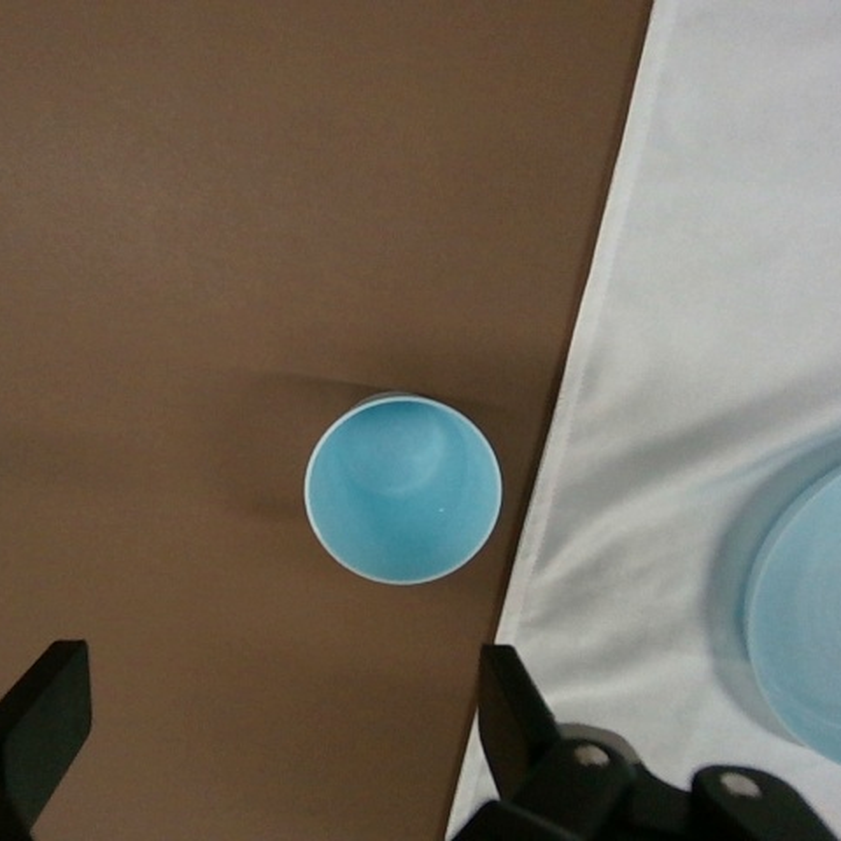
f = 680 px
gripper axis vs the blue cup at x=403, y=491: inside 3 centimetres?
No

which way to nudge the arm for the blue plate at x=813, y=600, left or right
Right for the blue plate at x=813, y=600.

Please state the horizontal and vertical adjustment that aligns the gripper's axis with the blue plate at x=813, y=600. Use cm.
Go 26.2 centimetres right and 4.2 centimetres down.

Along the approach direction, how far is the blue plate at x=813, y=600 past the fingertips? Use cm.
18.0 centimetres forward.

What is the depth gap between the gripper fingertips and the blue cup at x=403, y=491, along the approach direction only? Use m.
Close to 0.185 metres.

